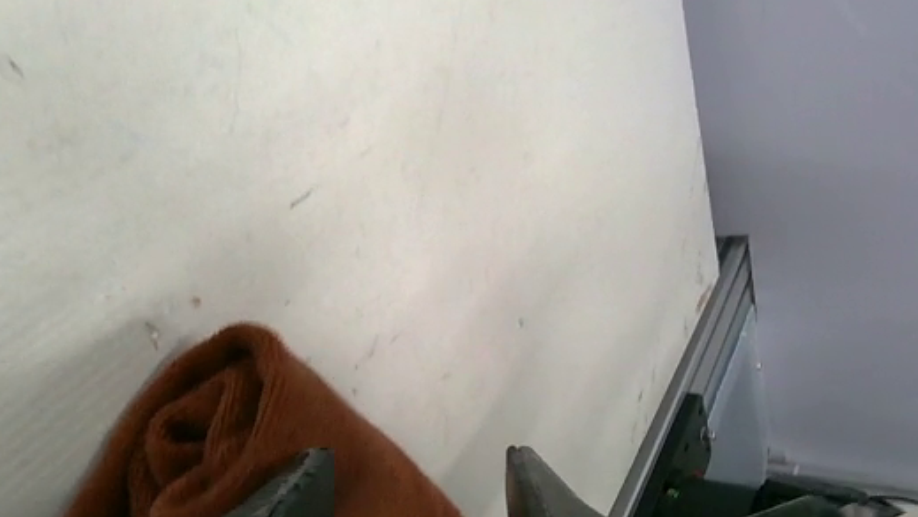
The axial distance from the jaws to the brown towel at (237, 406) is 0.018 m.
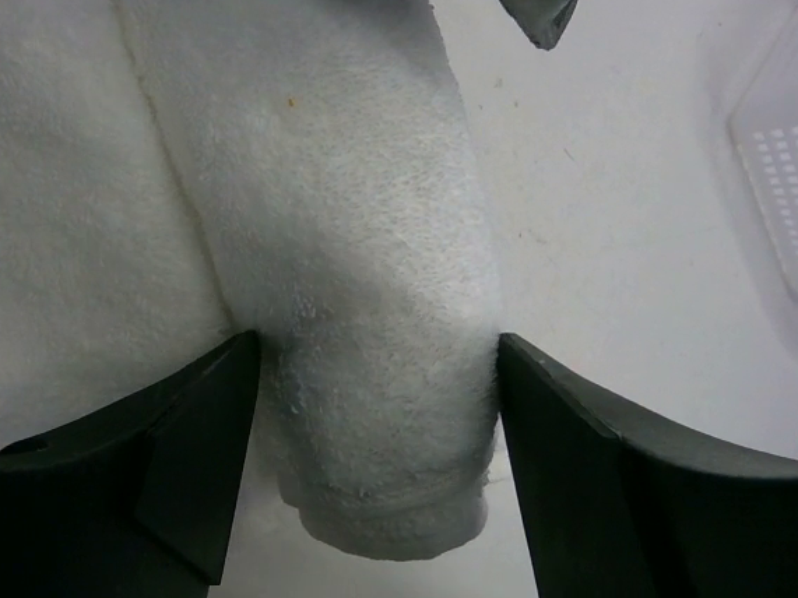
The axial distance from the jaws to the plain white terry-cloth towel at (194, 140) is 0.035 m.
